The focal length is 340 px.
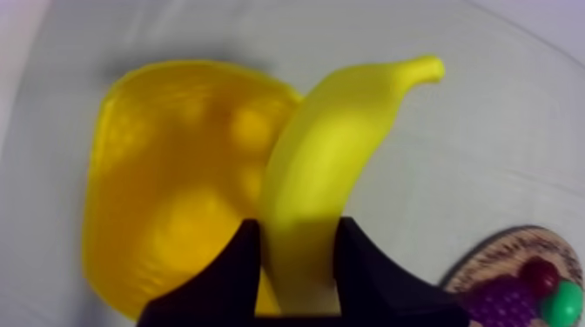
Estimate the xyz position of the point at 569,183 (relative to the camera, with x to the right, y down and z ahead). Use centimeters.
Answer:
(41.3, 2.5, 37.3)

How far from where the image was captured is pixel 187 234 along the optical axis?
1.102ft

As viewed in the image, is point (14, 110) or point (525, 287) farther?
point (14, 110)

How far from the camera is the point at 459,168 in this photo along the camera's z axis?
37.2 cm

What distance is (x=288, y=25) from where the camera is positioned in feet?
1.217

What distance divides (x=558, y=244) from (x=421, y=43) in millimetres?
338

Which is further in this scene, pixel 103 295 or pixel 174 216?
pixel 174 216

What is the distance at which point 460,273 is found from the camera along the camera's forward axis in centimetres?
35.6

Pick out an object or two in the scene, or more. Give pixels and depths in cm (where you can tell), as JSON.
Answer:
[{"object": "banana", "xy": [335, 156]}, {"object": "yellow basket", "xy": [165, 191], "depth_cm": 33.0}]

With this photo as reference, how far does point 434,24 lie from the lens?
1.234 feet

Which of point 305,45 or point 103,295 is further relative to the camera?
point 305,45

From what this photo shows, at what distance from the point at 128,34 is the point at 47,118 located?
0.162m

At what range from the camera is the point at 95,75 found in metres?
0.368

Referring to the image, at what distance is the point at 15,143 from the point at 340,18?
479 millimetres

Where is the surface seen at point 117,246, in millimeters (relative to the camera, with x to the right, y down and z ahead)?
(-164, 76, 281)

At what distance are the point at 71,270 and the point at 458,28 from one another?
59.6cm

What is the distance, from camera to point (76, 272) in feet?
1.164

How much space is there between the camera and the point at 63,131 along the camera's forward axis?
0.366m
